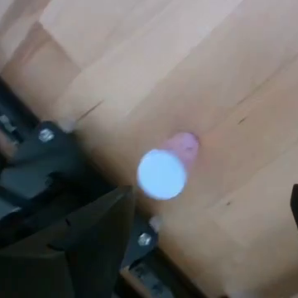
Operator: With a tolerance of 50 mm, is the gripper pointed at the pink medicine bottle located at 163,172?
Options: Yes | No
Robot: Yes
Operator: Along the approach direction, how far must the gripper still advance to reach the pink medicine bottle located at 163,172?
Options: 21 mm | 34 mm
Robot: 34 mm
